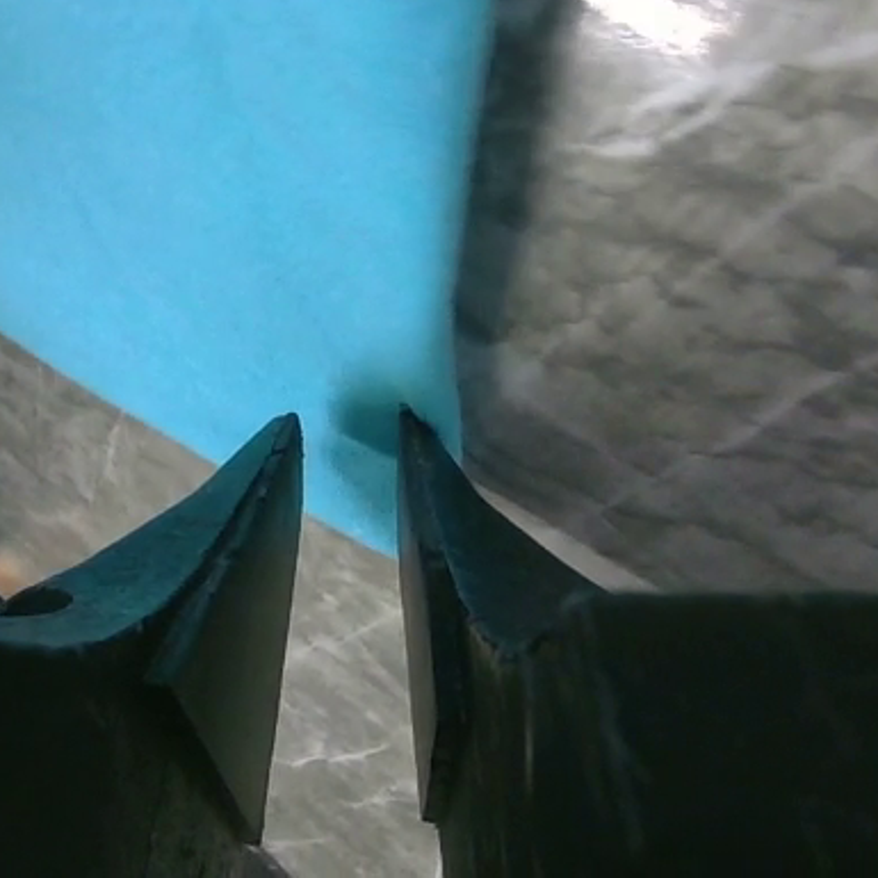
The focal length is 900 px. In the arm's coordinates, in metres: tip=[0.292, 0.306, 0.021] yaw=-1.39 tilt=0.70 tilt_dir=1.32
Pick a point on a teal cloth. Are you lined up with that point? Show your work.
Teal cloth: at (137, 44)
Where the gripper would land, going straight down: (368, 420)
Offset right in the picture ~ -0.043 m
Offset up in the picture ~ 0.057 m
Picture right, in the arm's axes = (cos(yaw), sin(yaw)) = (cos(-1.39), sin(-1.39)) = (0.180, -0.984)
Picture up, in the arm's axes = (-sin(yaw), cos(yaw)) = (0.984, 0.180)
Move = offset right * picture right + offset up * picture up = -0.043 * (0.180, -0.984) + 0.057 * (0.984, 0.180) = (0.048, 0.053) m
Target = tip + move = (0.292, 0.306) + (0.048, 0.053) = (0.340, 0.359) m
Length of the move = sqrt(0.048**2 + 0.053**2) = 0.072 m
Lined up (within 0.02 m)? 0.072 >= 0.02, so no
